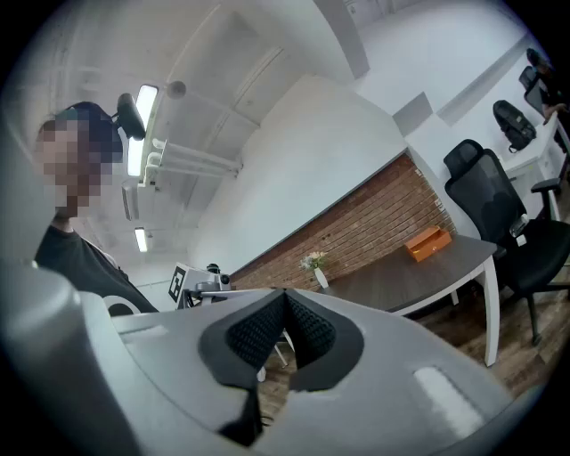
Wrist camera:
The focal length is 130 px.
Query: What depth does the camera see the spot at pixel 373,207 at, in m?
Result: 1.10
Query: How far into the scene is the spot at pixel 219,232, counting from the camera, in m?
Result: 2.48
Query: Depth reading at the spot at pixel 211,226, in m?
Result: 2.70
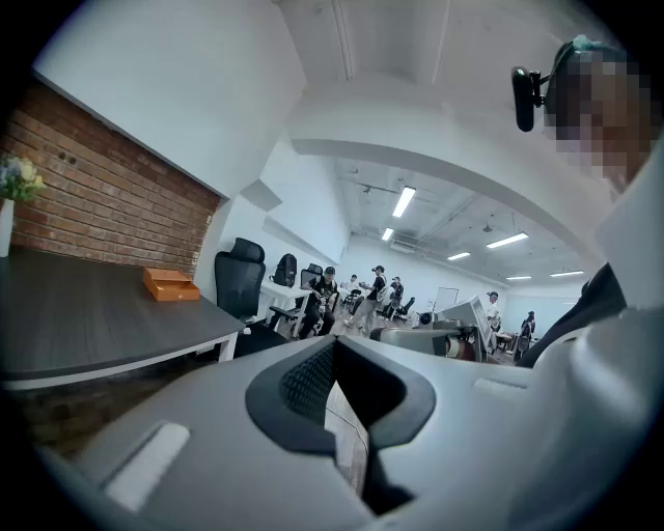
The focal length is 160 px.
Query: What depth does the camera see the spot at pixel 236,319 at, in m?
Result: 0.69
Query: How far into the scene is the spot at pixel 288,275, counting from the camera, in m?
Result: 2.02
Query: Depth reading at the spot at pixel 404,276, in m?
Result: 5.11
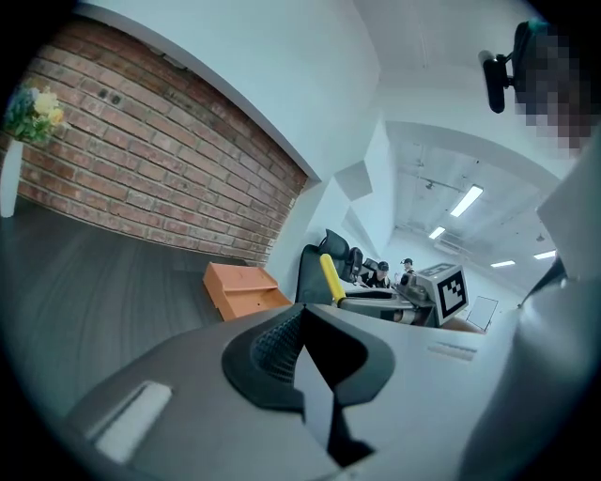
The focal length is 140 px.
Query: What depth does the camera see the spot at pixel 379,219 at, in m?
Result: 2.44
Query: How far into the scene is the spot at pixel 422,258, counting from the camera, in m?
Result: 4.23
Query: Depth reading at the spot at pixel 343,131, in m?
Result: 0.81
